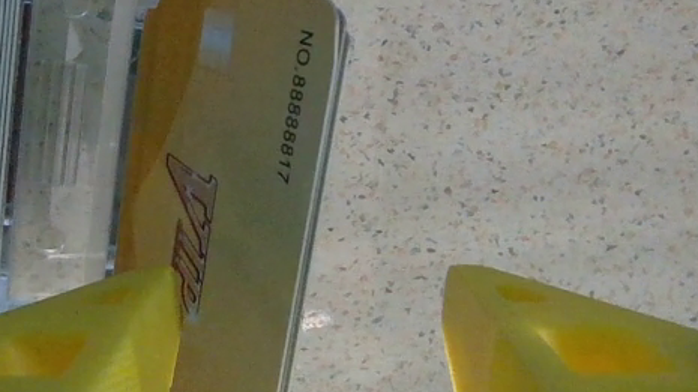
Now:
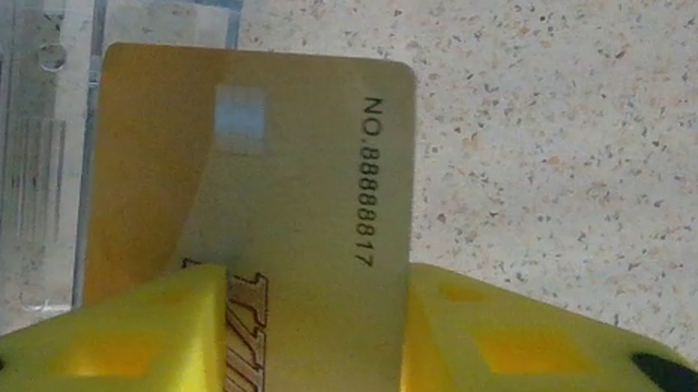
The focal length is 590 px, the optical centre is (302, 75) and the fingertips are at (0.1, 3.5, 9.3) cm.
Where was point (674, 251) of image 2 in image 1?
[648, 236]
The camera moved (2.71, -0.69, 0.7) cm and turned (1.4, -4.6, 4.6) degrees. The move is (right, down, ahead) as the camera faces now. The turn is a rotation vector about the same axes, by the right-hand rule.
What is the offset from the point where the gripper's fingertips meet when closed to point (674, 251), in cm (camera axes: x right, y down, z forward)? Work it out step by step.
Same point in image 1: (648, 236)
Lens distortion: small
Without the rotation = (648, 236) rotated by (-1.4, 4.6, -4.6) degrees = (731, 229)
Disparity in x = 731 − 674 = 57 px
Pixels from centre = 731 − 302 = 429 px
Depth = (focal length × move right − pixels from centre × move ahead) / disparity = (590 × 2.71 − 429 × 0.7) / 57 = (1598.9 − 300.3) / 57 = 1298.6 / 57 = 22.8 cm
Right of the camera ≈ 14.6 cm
Down from the camera ≈ 6.9 cm
From the fingertips = (right, down, depth) − fingertips = (14.6, 6.9, 22.8) − (0.1, 3.5, 9.3) = (14.5, 3.4, 13.5) cm
Between the fingers? no
